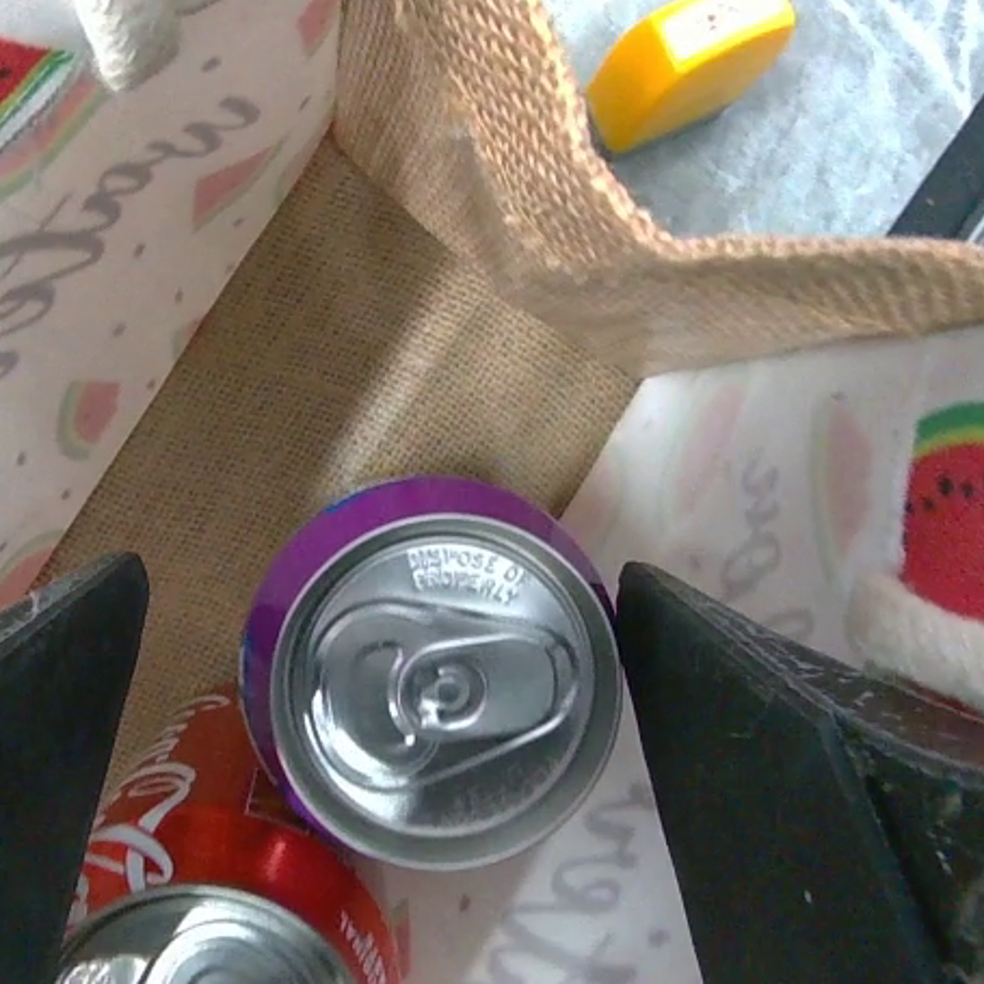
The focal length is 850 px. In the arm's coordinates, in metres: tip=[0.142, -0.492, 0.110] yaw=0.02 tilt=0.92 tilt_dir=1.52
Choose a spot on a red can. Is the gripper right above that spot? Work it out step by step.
Red can: at (208, 898)
Where the gripper would land: (394, 577)
Gap right in the image: about -0.029 m
Gap up in the image: about -0.047 m
Image right, in the arm's axes = (cos(yaw), sin(yaw)) = (cos(0.02), sin(0.02)) = (1.000, 0.020)
Image up, in the arm's axes = (-sin(yaw), cos(yaw)) = (-0.020, 1.000)
Move = gap right * image right + gap up * image up = -0.029 * (1.000, 0.020) + (-0.047) * (-0.020, 1.000) = (-0.028, -0.048) m
Target = tip + move = (0.142, -0.492) + (-0.028, -0.048) = (0.114, -0.540) m
Distance to move = sqrt((-0.028)^2 + (-0.048)^2) = 0.056 m
Lined up (within 0.02 m)? 0.056 >= 0.02, so no
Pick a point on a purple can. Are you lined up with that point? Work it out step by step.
Purple can: at (433, 671)
Where the gripper would land: (394, 577)
Gap right in the image: about 0.005 m
Gap up in the image: about -0.013 m
Image right, in the arm's axes = (cos(yaw), sin(yaw)) = (cos(0.02), sin(0.02)) = (1.000, 0.020)
Image up, in the arm's axes = (-sin(yaw), cos(yaw)) = (-0.020, 1.000)
Move = gap right * image right + gap up * image up = 0.005 * (1.000, 0.020) + (-0.013) * (-0.020, 1.000) = (0.005, -0.013) m
Target = tip + move = (0.142, -0.492) + (0.005, -0.013) = (0.147, -0.505) m
Distance to move = sqrt(0.005^2 + (-0.013)^2) = 0.014 m
Lined up (within 0.02 m)? 0.014 < 0.02, so yes
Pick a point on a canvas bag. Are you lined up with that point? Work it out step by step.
Canvas bag: at (349, 316)
Where the gripper would land: (394, 577)
Gap right in the image: about -0.006 m
Gap up in the image: about 0.066 m
Image right, in the arm's axes = (cos(yaw), sin(yaw)) = (cos(0.02), sin(0.02)) = (1.000, 0.020)
Image up, in the arm's axes = (-sin(yaw), cos(yaw)) = (-0.020, 1.000)
Move = gap right * image right + gap up * image up = -0.006 * (1.000, 0.020) + 0.066 * (-0.020, 1.000) = (-0.007, 0.066) m
Target = tip + move = (0.142, -0.492) + (-0.007, 0.066) = (0.135, -0.426) m
Distance to move = sqrt((-0.007)^2 + 0.066^2) = 0.066 m
Lined up (within 0.02 m)? 0.066 >= 0.02, so no
